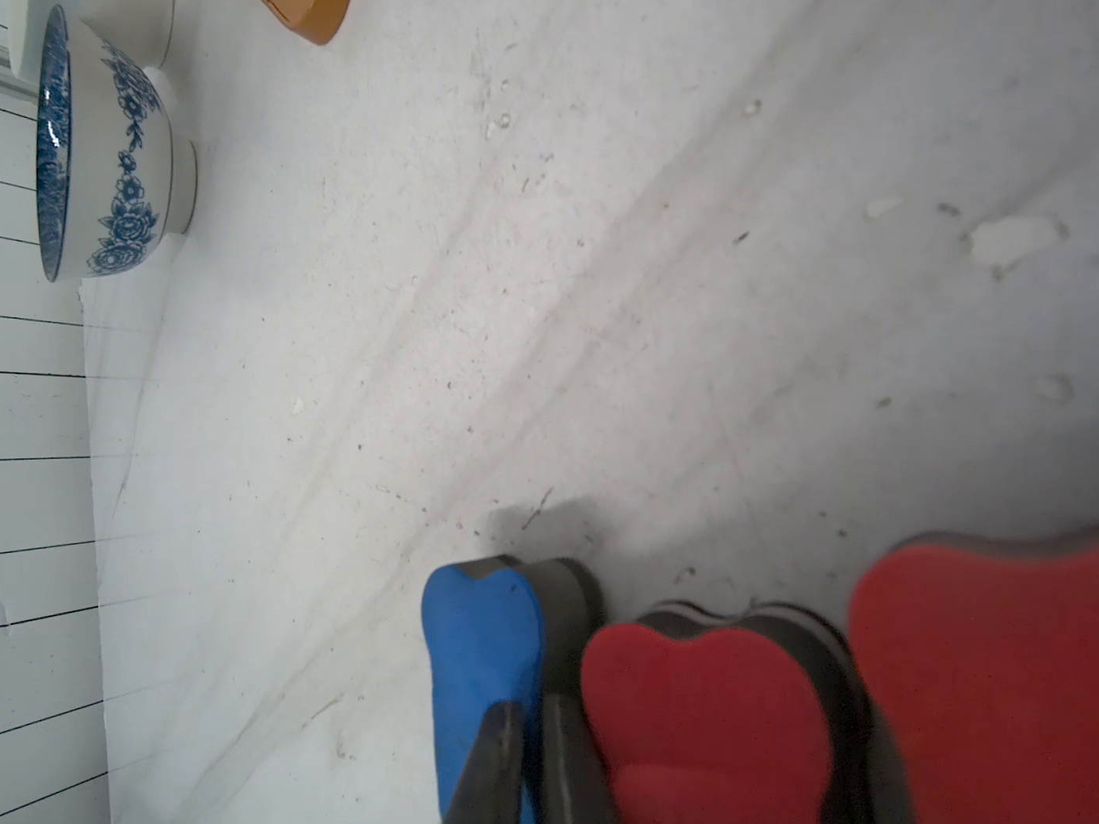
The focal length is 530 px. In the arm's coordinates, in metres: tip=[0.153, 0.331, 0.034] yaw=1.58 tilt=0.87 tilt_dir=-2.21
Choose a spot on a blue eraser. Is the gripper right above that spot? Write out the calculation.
Blue eraser: pixel (485, 633)
Spot straight below the gripper: (599, 690)
Error right in the image ~ -0.006 m
Error up in the image ~ 0.016 m
Image right, in the arm's axes = (cos(yaw), sin(yaw)) = (cos(1.58), sin(1.58)) = (-0.009, 1.000)
Image up, in the arm's axes = (-sin(yaw), cos(yaw)) = (-1.000, -0.009)
Move = error right * image right + error up * image up = -0.006 * (-0.009, 1.000) + 0.016 * (-1.000, -0.009) = (-0.016, -0.006) m
Target = tip + move = (0.153, 0.331) + (-0.016, -0.006) = (0.137, 0.325) m
Distance to move = sqrt((-0.016)**2 + (-0.006)**2) = 0.017 m
Lined up (within 0.02 m)? 0.017 < 0.02, so yes
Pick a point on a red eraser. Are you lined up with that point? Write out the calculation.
Red eraser: pixel (709, 714)
Spot straight below the gripper: (599, 690)
Error right in the image ~ 0.034 m
Error up in the image ~ 0.014 m (as if seen from straight overhead; perspective puts the point's pixel below the landing spot)
Image right, in the arm's axes = (cos(yaw), sin(yaw)) = (cos(1.58), sin(1.58)) = (-0.009, 1.000)
Image up, in the arm's axes = (-sin(yaw), cos(yaw)) = (-1.000, -0.009)
Move = error right * image right + error up * image up = 0.034 * (-0.009, 1.000) + 0.014 * (-1.000, -0.009) = (-0.014, 0.034) m
Target = tip + move = (0.153, 0.331) + (-0.014, 0.034) = (0.139, 0.365) m
Distance to move = sqrt((-0.014)**2 + 0.034**2) = 0.037 m
Lined up (within 0.02 m)? 0.037 >= 0.02, so no
